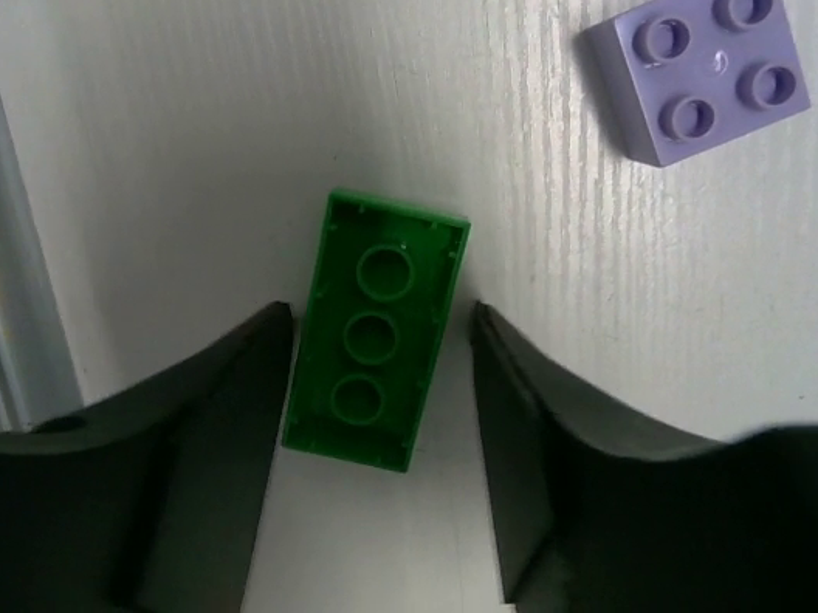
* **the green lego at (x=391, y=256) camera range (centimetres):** 13.7
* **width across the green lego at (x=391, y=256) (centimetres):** 3.1
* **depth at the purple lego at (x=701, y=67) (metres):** 0.117
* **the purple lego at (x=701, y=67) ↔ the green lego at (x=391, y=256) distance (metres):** 0.074
